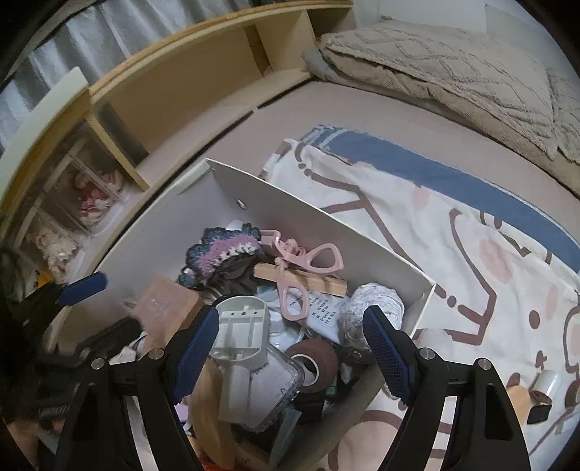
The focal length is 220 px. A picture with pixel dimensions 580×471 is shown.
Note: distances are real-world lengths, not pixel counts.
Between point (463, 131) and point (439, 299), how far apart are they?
0.440 metres

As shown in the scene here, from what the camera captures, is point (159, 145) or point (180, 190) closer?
point (180, 190)

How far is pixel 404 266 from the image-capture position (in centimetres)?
14.0

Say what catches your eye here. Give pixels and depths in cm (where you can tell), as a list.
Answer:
- beige blanket (453, 61)
- white box (308, 224): 19.2 cm
- patterned cloth (453, 235): 23.3 cm
- square wooden plate (163, 308): 18.8 cm
- small white roll (547, 380)
- brown tape roll (315, 358): 15.9 cm

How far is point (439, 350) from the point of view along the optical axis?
0.488ft

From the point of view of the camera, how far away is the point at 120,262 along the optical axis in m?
0.199

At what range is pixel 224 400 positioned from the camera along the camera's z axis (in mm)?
130

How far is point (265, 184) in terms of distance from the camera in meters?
0.196

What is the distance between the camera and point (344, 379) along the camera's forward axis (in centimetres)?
17.6

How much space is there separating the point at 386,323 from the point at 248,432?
0.463ft

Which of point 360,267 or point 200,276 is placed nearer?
point 360,267

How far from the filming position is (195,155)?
1.549ft

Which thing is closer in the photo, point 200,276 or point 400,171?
point 200,276

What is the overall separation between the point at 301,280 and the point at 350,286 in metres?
0.049

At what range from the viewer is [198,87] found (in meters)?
0.560

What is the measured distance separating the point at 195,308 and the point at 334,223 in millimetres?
144

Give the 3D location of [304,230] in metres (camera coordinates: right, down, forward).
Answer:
(0.011, -0.017, 0.201)

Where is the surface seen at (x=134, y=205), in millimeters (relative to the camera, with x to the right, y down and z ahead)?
(-355, -99, 405)
